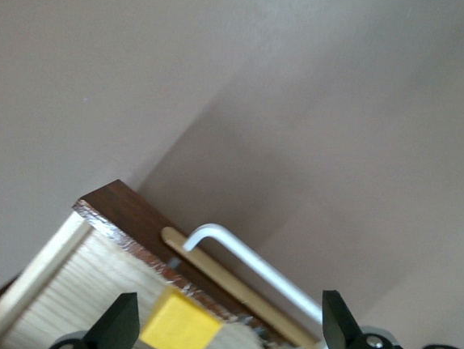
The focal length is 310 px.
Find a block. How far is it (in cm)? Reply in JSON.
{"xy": [181, 327], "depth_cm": 23.9}
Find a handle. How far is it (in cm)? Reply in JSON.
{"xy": [249, 259], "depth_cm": 26.1}
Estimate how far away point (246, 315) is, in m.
0.244
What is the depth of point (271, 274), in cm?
26.6
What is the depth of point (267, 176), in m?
0.391
